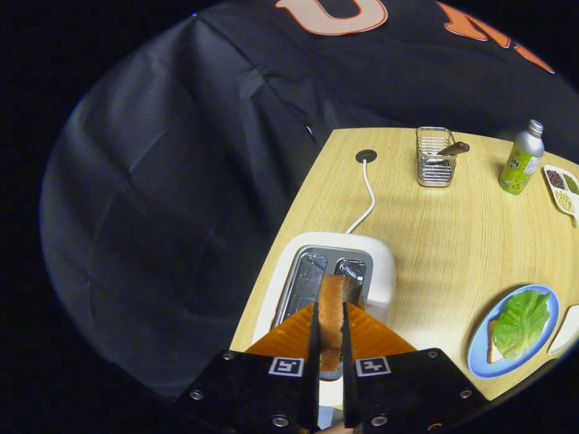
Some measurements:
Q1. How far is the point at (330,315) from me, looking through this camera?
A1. Roughly 4.4 in.

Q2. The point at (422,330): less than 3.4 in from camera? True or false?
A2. False

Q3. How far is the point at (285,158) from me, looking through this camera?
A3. Estimated at 34.6 in.

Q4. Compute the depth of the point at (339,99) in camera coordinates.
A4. The camera is 26.0 in from the point at (339,99).

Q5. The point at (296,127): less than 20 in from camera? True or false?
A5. False

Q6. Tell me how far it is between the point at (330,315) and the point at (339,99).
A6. It comes to 32.9 in.

